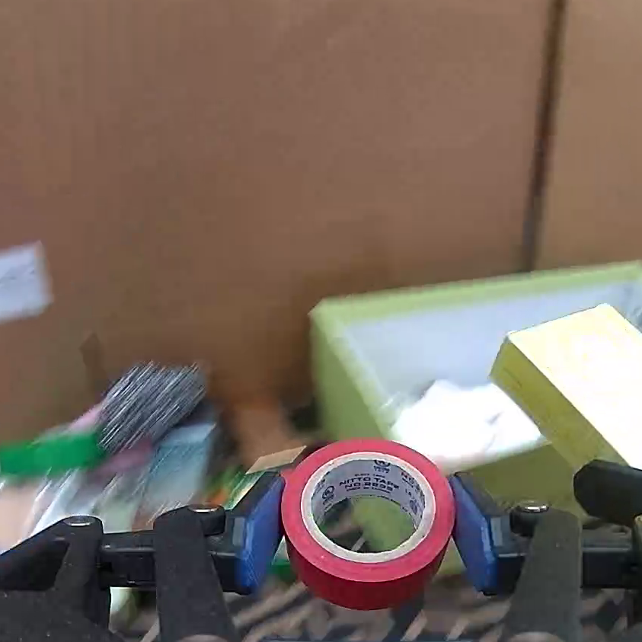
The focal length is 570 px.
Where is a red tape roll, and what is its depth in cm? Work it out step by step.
Location: (352, 468)
Edge pixels: (282, 524), (452, 524)
Span in pixels = 452 - 282 = 170 px
Real span ≈ 3.9 cm
Depth = focal length * real span / span in pixels = 570 * 3.9 / 170 = 13.1 cm
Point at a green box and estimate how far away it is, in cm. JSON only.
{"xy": [381, 348], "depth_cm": 37.8}
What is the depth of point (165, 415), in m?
0.32
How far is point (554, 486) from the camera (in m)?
0.26
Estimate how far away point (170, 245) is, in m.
0.32
